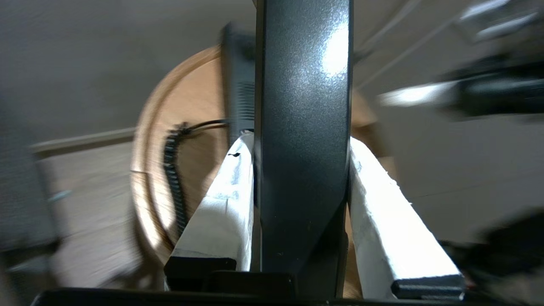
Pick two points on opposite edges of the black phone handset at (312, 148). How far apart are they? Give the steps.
Real size: about 3.5 cm
Edge pixels: (256, 147), (347, 149)
Apparent size = sqrt((347 - 256)^2 + (149 - 147)^2) = 91 px
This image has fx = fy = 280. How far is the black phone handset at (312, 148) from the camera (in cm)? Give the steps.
Depth = focal length * real size / apparent size = 280 * 3.5 / 91 = 10.8 cm
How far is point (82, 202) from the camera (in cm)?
74.6
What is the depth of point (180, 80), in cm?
37.8
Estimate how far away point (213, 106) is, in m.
0.39
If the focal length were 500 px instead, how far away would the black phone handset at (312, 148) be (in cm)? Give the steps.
Depth = focal length * real size / apparent size = 500 * 3.5 / 91 = 19.2 cm
